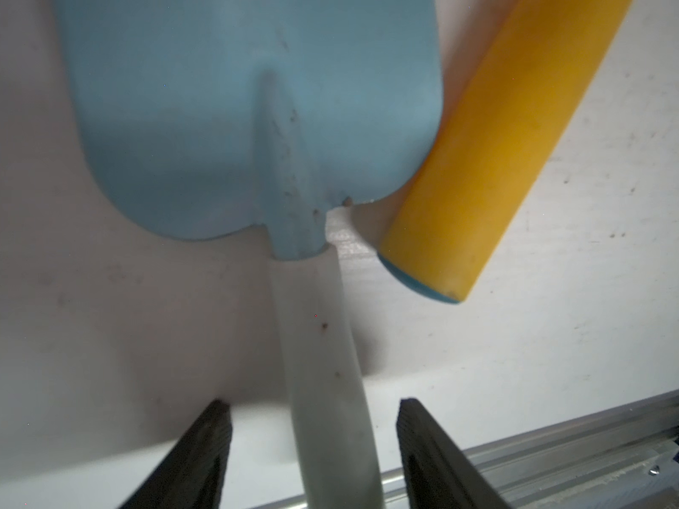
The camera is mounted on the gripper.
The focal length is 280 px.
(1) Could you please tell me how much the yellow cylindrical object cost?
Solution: Sorry, I can't tell.
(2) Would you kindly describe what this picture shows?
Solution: A light-blue trowel with a pale handle lies on a speckled whitish surface beside a yellow cylindrical object, with two dark gripper fingers at the bottom edge.
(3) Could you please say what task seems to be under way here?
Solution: The gripper seems to be positioned around the handle of a trowel, perhaps to pick it up or put it down.
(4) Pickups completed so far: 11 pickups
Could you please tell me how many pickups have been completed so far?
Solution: So far, 11 pickups have been completed.
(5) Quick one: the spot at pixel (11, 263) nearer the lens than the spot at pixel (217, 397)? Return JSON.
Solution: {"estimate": true}
